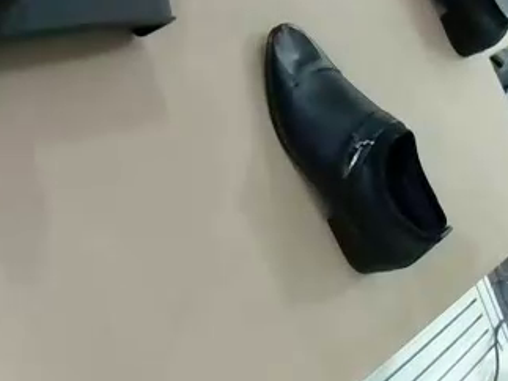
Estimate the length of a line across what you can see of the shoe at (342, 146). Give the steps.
Real size ≈ 10.4 cm
Edge pixels: (299, 171), (391, 118)
Size in the image = √((391 − 299)² + (171 − 118)²) = 106 px
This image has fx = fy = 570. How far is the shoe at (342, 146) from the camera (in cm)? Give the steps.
Depth = focal length × real size / size in the image = 570 × 10.4 / 106 = 55.9 cm
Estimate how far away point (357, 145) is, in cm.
51.1
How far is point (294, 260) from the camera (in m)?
0.53
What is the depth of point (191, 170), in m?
0.47
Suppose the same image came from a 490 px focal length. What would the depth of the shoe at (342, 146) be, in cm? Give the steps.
Depth = focal length × real size / size in the image = 490 × 10.4 / 106 = 48.1 cm
